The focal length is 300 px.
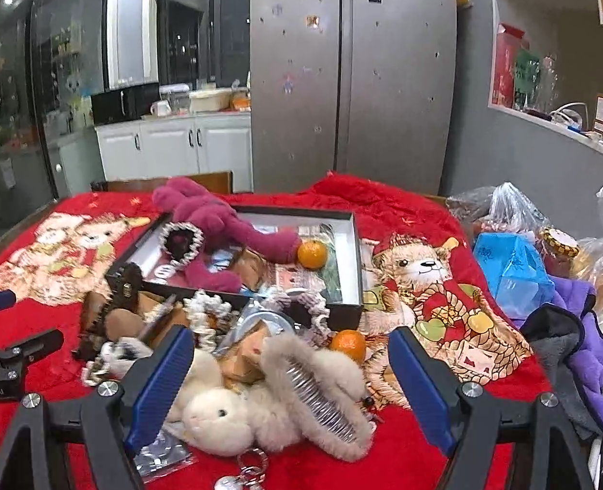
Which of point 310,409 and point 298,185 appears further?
point 298,185

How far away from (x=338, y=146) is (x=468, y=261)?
100.1cm

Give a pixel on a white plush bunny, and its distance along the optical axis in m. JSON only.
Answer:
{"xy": [223, 417], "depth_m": 0.177}

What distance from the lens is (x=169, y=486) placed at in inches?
6.02

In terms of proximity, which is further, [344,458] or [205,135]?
[205,135]

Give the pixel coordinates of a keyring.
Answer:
(248,478)

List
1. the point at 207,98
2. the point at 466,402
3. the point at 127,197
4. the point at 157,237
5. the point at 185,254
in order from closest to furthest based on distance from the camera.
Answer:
the point at 466,402 → the point at 185,254 → the point at 157,237 → the point at 127,197 → the point at 207,98

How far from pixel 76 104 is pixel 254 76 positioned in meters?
1.569

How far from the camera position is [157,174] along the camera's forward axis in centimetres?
186.7

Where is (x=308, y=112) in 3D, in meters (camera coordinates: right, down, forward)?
(0.036, -0.576, 1.197)

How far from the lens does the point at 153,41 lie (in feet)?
5.634

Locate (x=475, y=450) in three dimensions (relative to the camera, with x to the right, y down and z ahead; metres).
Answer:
(0.043, 0.049, 0.049)

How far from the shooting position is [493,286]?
1.092ft

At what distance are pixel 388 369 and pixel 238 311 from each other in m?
0.155

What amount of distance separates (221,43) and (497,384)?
2381 mm

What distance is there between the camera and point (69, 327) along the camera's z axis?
27.5cm

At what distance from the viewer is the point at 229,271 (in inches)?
12.77

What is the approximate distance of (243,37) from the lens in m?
1.736

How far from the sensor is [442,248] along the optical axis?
0.433 m

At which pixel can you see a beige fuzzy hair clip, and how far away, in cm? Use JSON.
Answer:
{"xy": [320, 390], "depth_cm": 20.0}
